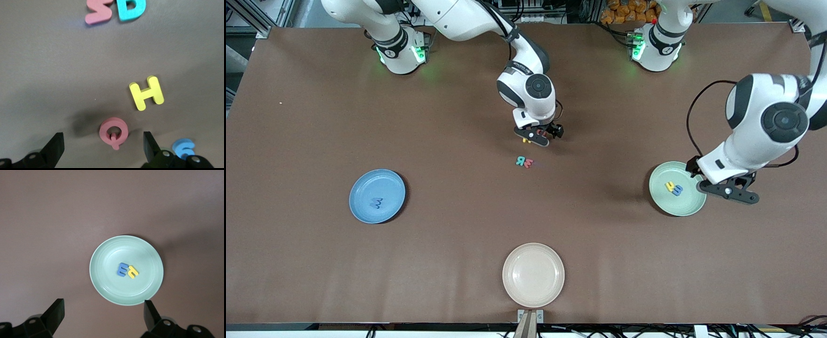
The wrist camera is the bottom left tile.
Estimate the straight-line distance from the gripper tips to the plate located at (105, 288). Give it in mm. It measures 241 millimetres.
